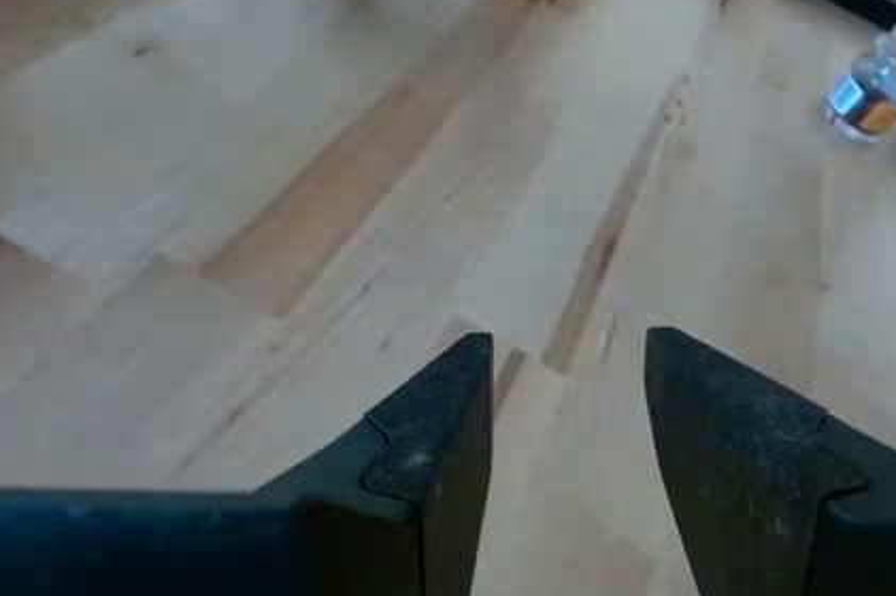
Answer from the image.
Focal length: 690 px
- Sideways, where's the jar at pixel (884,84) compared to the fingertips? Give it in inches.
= 8.1 to the right
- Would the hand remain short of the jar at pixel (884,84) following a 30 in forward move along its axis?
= no
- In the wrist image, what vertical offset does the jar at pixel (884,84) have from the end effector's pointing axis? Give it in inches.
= 0.3 up
